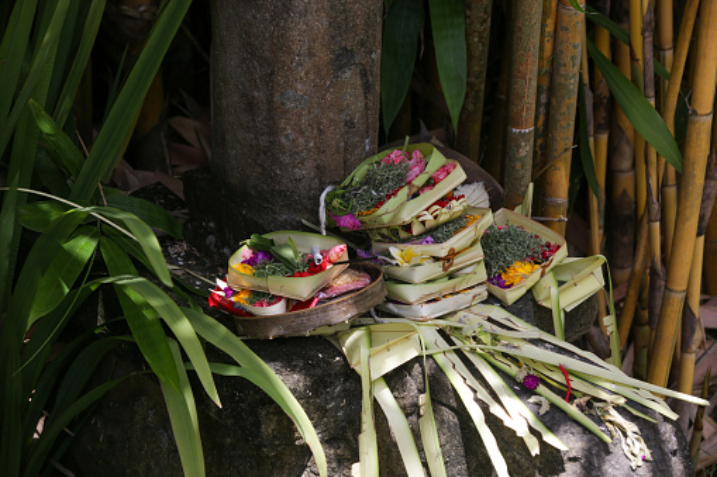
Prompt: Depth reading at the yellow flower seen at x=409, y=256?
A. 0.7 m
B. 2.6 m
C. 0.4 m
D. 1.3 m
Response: D

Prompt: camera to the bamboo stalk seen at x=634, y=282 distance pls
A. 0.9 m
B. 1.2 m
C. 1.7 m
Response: C

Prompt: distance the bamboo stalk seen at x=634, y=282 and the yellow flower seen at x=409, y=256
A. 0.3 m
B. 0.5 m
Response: B

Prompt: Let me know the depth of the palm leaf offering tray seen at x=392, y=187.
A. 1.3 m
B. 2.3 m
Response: A

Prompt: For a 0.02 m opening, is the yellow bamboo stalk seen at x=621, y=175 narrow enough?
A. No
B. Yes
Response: A

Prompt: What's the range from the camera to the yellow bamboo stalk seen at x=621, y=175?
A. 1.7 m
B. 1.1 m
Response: A

